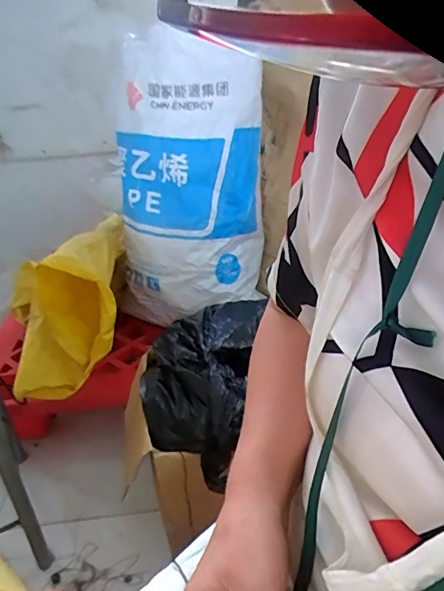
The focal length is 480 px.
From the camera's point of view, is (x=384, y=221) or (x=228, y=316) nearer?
(x=384, y=221)

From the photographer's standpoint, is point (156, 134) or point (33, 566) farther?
point (156, 134)

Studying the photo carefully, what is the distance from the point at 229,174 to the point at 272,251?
0.293 meters

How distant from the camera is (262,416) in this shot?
1.230 feet

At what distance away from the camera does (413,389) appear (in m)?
0.220

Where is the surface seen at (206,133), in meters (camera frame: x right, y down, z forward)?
(-0.034, -0.357, 1.047)

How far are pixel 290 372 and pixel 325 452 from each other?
0.135m

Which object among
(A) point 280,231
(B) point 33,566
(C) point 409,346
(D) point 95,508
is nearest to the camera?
(C) point 409,346

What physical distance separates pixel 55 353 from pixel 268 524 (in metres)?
0.876

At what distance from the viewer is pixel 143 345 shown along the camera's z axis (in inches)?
50.56

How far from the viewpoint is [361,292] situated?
0.856 feet

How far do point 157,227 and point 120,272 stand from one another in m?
0.271

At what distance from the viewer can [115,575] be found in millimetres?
851

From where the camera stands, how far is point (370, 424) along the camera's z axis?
0.789 ft

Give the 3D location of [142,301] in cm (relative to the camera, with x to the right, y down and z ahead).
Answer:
(-21.0, 1.6, 125.3)

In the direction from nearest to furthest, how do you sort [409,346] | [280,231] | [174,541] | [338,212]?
1. [409,346]
2. [338,212]
3. [174,541]
4. [280,231]

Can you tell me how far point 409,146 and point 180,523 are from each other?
693 mm

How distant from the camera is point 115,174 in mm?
1696

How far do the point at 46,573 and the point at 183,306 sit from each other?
2.031 ft

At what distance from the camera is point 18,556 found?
865 mm

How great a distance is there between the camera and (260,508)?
0.315m

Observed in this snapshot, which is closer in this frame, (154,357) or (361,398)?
(361,398)

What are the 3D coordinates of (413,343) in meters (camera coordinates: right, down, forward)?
(0.091, 0.023, 0.228)
